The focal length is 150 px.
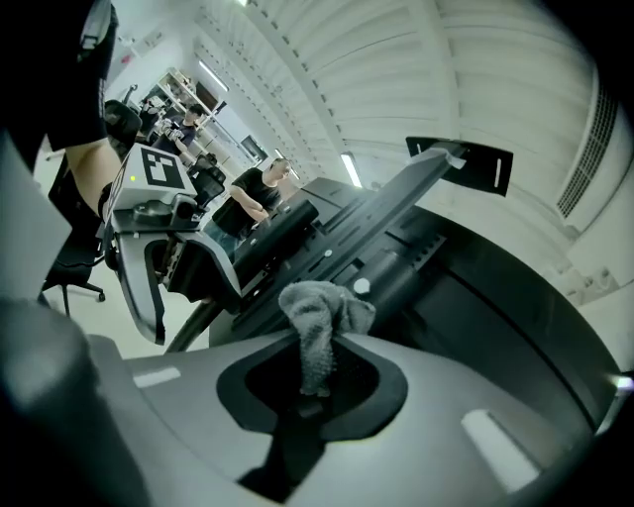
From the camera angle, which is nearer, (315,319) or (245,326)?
(315,319)

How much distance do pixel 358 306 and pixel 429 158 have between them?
291 millimetres

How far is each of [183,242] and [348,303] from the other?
17.6 cm

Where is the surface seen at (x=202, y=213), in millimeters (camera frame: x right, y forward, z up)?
(-1887, 2056, 650)

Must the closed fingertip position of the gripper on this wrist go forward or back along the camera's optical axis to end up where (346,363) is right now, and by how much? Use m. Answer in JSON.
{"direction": "back", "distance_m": 0.025}

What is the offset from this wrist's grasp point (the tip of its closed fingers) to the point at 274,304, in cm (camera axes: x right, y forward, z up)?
(-6.0, 11.4, -2.7)

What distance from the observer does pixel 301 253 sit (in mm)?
265

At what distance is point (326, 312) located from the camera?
0.323 ft

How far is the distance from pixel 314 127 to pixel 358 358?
10.948ft

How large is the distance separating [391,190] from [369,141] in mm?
2128

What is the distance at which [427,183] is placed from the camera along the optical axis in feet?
0.622

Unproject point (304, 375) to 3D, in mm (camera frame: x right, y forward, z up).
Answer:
(-9, 89, -88)

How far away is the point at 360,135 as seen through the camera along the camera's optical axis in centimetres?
174.1

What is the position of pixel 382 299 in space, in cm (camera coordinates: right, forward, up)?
(5.0, 10.6, -3.6)

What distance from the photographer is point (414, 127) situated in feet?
3.431

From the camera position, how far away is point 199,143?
3175mm

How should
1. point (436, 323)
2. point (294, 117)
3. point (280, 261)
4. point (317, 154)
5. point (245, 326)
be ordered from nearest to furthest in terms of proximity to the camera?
point (436, 323) → point (245, 326) → point (280, 261) → point (294, 117) → point (317, 154)

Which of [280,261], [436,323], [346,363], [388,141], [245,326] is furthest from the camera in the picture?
[388,141]

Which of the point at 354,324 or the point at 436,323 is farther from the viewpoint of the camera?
the point at 436,323

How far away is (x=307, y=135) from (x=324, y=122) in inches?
46.09

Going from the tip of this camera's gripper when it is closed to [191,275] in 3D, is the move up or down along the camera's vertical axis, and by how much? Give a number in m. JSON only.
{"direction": "up", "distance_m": 0.027}

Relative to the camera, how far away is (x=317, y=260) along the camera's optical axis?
0.226 meters

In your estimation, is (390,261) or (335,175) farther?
(335,175)

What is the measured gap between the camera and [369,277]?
0.394 ft

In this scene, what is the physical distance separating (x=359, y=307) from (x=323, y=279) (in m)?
0.094

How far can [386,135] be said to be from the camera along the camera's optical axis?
1.400 metres

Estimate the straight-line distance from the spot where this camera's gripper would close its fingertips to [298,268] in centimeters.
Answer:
13.9
